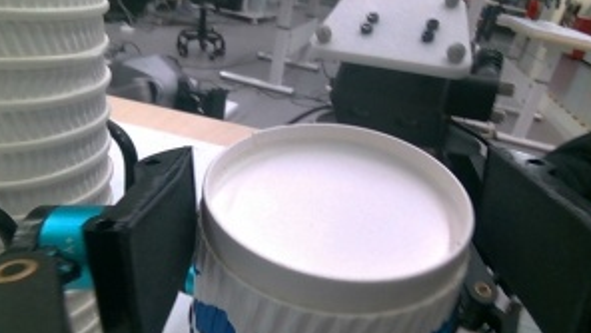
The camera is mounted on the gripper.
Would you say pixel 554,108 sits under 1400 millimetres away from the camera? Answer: no
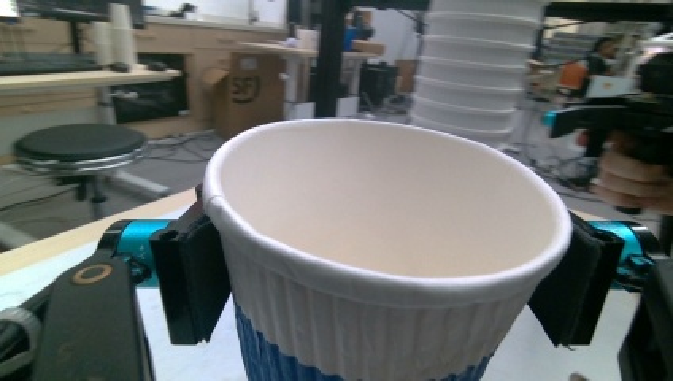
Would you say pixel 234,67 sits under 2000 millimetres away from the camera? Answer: no
